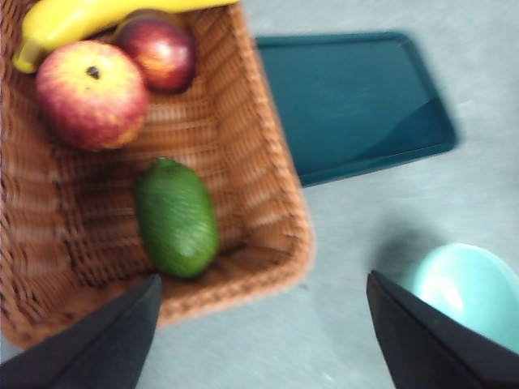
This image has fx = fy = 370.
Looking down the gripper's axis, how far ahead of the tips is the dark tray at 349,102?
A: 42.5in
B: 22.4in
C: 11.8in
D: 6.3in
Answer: C
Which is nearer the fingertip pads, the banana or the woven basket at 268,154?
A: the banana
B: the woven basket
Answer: B
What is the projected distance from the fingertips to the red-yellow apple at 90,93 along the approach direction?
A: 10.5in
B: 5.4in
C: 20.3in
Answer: B
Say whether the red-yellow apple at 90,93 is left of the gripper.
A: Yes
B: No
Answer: A
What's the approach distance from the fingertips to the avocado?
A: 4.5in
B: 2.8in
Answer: A
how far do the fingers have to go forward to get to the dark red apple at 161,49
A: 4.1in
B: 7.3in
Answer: B
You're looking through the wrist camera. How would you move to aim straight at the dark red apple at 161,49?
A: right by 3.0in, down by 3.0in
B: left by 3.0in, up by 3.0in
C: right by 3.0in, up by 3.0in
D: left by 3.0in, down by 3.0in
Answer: B
